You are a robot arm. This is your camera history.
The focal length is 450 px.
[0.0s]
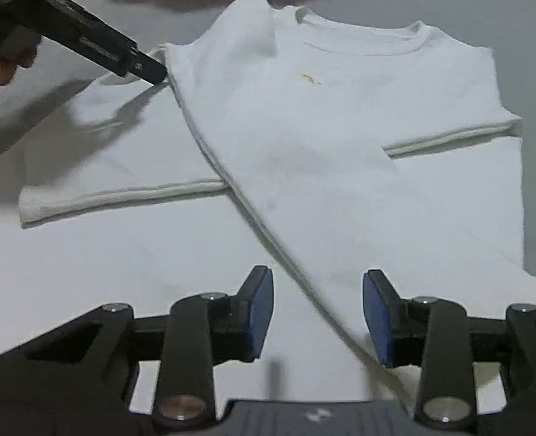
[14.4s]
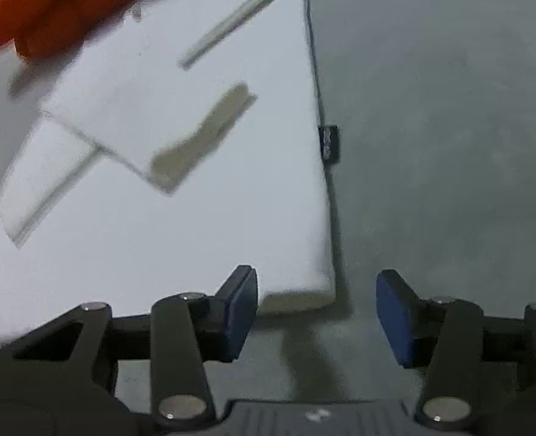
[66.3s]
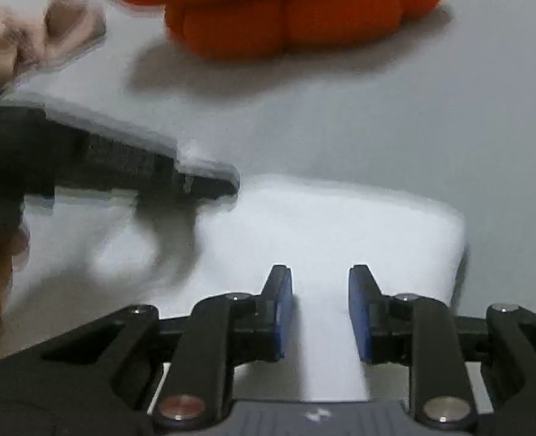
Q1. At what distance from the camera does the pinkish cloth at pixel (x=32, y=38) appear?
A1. Somewhere near 71.1cm.

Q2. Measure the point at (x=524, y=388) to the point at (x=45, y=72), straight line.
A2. Estimated: 79.3cm.

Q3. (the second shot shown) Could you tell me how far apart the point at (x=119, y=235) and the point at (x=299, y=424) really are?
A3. Somewhere around 24.0cm.

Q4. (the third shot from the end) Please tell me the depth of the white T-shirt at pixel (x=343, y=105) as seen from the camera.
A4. That's 33.0cm.

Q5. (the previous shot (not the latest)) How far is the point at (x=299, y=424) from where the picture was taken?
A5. 5.7cm or so.

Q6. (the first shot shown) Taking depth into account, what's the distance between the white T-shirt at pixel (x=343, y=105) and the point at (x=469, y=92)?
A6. It comes to 10.9cm.

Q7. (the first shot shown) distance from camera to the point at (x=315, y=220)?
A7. Somewhere near 24.5cm.

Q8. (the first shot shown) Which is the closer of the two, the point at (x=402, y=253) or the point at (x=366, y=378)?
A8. The point at (x=366, y=378), by the look of it.

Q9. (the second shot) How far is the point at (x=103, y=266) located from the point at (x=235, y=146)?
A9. That's roughly 11.0cm.

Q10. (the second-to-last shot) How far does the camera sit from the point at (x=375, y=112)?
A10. Estimated at 22.5cm.

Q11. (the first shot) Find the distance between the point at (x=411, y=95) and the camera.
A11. Its depth is about 33.5cm.

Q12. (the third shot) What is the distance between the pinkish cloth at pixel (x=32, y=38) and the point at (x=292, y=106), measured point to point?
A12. 61.0cm or so.

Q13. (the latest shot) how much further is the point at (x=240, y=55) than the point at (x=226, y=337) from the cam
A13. Depth difference is 39.1cm.

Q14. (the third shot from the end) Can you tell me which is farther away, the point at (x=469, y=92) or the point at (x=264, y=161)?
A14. The point at (x=469, y=92) is farther.

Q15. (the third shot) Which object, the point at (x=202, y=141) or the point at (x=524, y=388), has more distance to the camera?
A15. It's the point at (x=202, y=141).

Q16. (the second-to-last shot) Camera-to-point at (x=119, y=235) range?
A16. About 27.5cm from the camera.

